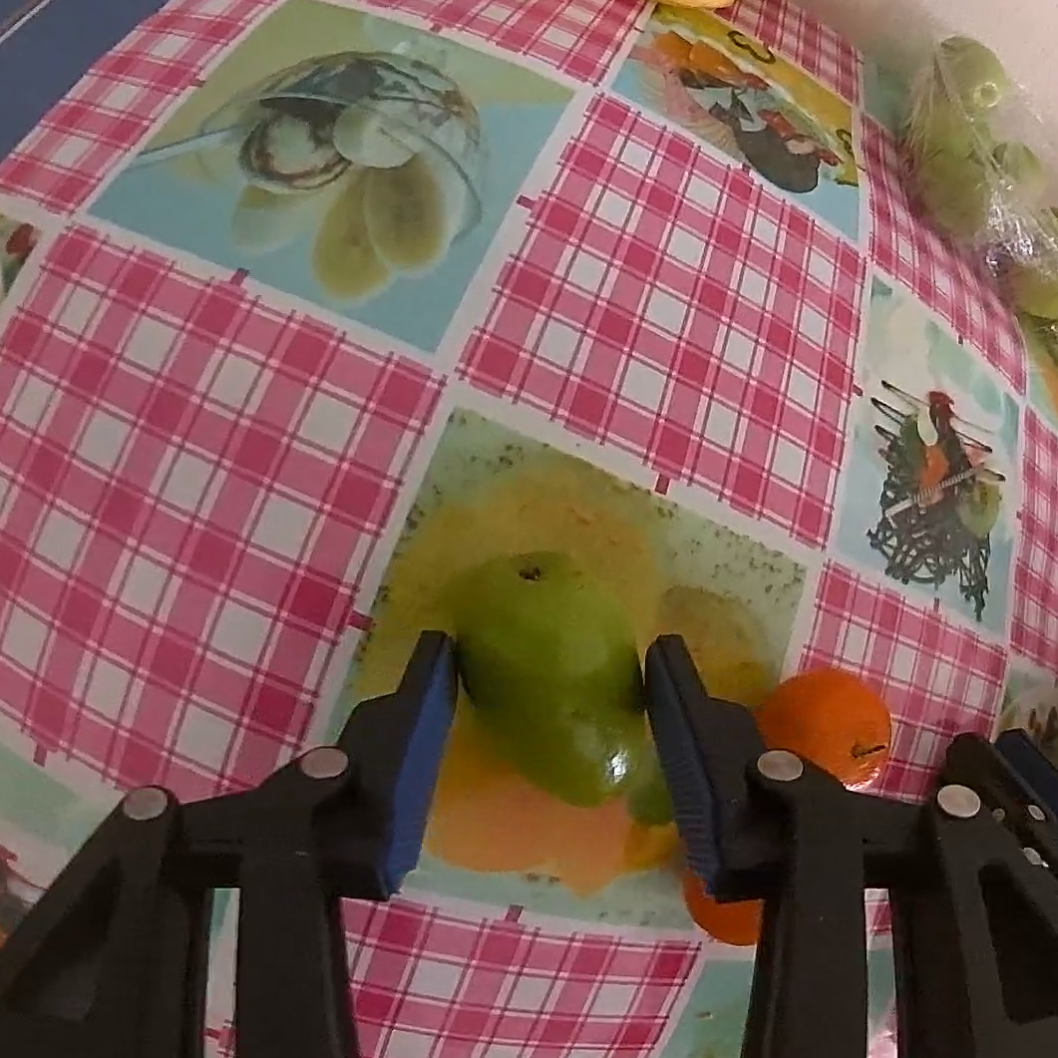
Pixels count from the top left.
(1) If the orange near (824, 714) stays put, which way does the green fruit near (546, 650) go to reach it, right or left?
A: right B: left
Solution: A
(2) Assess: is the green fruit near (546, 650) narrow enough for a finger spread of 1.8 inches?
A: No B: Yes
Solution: B
